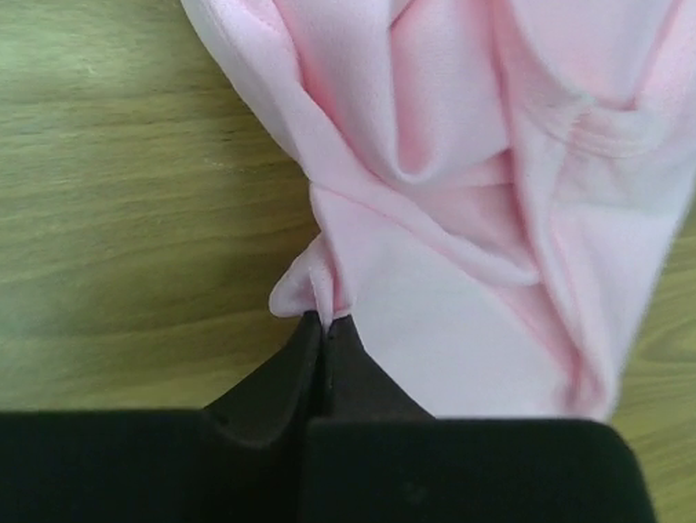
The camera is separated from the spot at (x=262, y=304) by 17.4 centimeters.
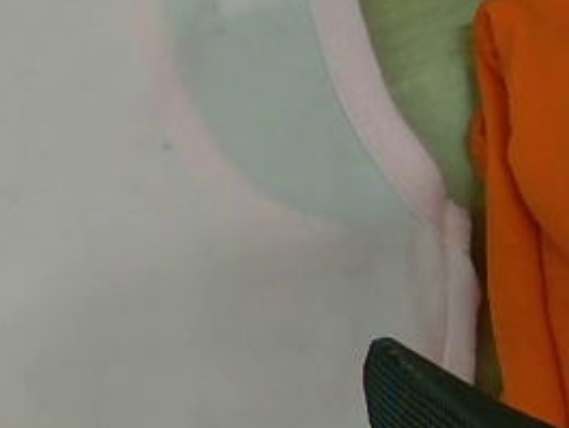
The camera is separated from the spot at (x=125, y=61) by 27.1 centimeters.
